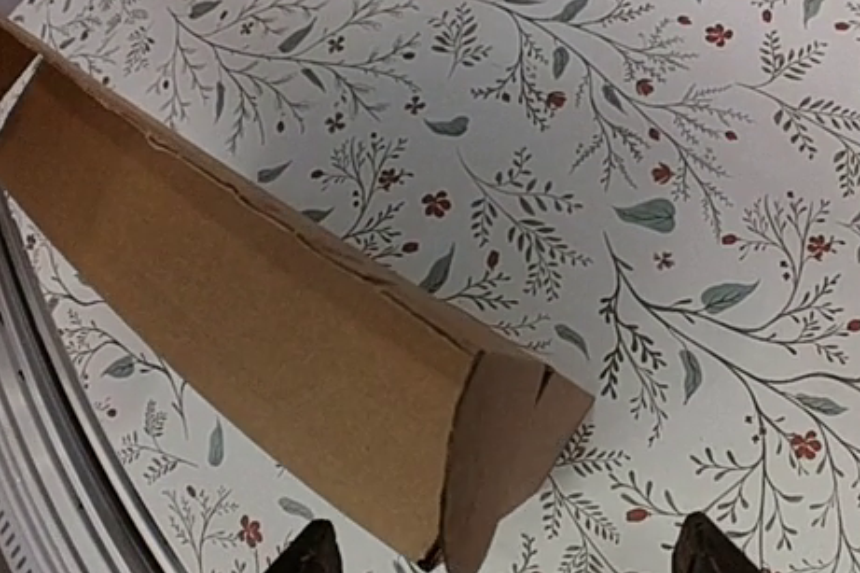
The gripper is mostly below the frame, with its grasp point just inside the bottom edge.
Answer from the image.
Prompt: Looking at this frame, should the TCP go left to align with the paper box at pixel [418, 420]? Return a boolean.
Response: True

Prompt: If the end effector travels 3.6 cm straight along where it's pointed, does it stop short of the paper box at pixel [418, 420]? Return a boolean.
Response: True

